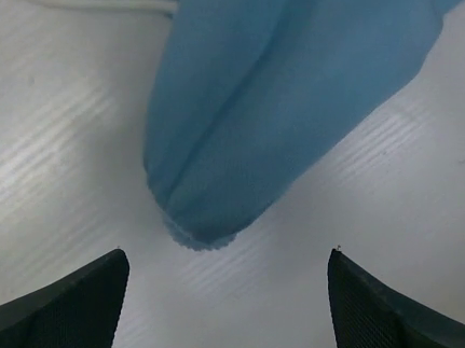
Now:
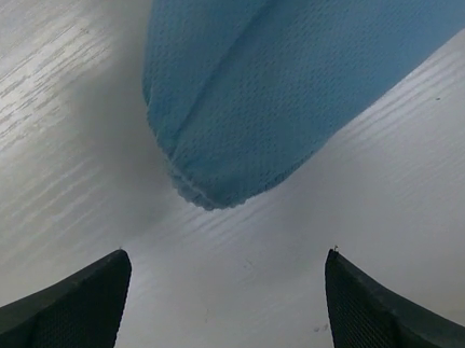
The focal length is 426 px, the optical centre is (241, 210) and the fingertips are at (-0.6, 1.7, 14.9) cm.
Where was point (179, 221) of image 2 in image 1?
[175, 265]
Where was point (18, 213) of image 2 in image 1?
[42, 263]
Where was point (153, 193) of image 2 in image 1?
[151, 240]
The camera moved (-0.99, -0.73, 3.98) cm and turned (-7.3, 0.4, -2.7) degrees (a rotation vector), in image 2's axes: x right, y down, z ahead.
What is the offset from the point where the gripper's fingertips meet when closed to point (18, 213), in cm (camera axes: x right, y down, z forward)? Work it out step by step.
Match in image 1: (42, 263)
Lens distortion: small
Without the rotation = (42, 263) rotated by (7.3, -0.4, 2.7) degrees = (39, 199)
Parallax in x = 39 - 18 = 21 px
Pixels from centre = 39 - 241 = -202 px
Depth = (focal length * move right - pixels from centre * move ahead) / parallax = (426 * (-0.99) - (-202) * 3.98) / 21 = (-421.74 - (-803.96)) / 21 = 382.22 / 21 = 18.2 cm
Right of the camera = (x - centre x) * depth / focal length = (18 - 241) * 18.2 / 426 = -9.5 cm
Down from the camera = (y - centre y) * depth / focal length = (213 - 210) * 18.2 / 426 = 0.1 cm
Offset = (right, down, depth) - fingertips = (-9.5, 0.1, 18.2) - (-0.6, 1.7, 14.9) = (-8.9, -1.6, 3.3) cm
Would closing now pinch that exact spot? no
